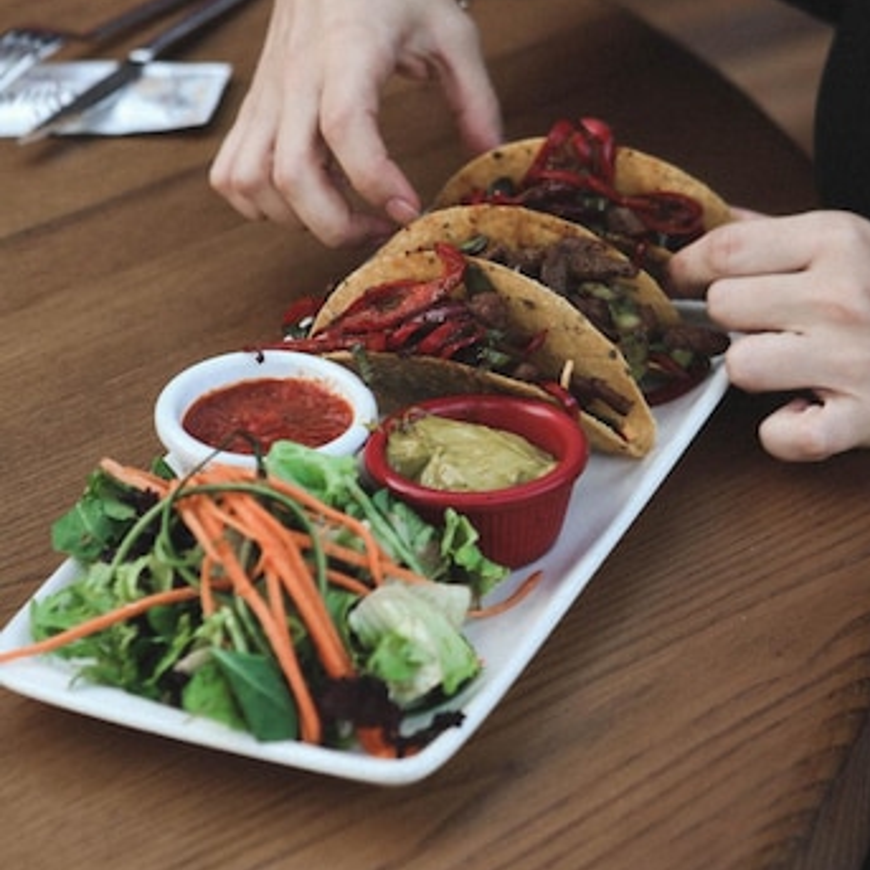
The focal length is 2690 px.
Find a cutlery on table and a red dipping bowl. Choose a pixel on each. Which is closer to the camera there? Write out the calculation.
Cutlery on table: pixel (148, 54), depth ≈ 113.4 cm
Red dipping bowl: pixel (508, 506), depth ≈ 83.5 cm
Comparison: 83.5 < 113.4
Closer to the camera: red dipping bowl
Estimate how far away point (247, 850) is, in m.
0.76
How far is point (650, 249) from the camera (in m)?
0.97
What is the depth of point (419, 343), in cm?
90.3
